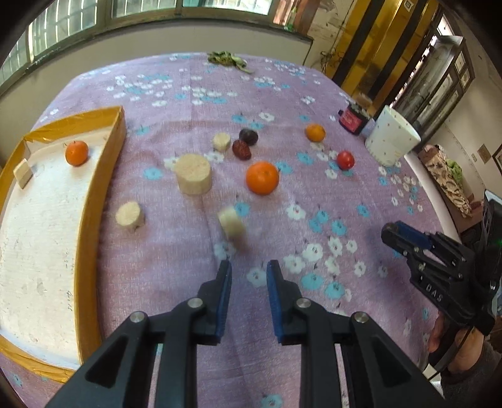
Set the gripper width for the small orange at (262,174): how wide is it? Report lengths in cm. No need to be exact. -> 3 centimeters
